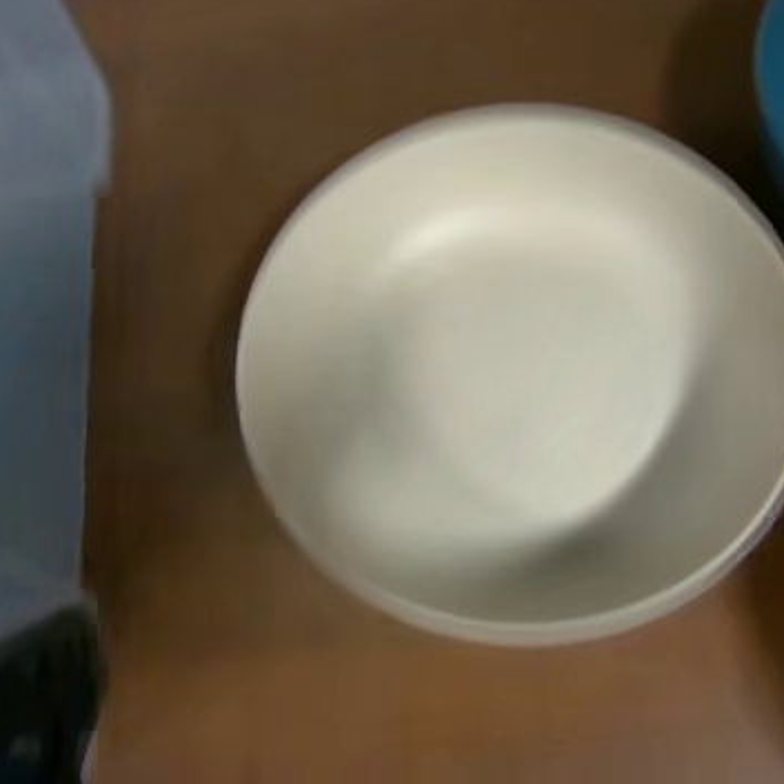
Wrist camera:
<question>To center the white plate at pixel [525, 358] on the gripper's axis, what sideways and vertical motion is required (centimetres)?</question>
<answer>Shift 3.2 cm to the right and 4.6 cm down.</answer>
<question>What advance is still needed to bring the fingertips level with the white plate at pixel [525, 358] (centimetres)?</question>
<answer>About 21.0 cm along the axis.</answer>
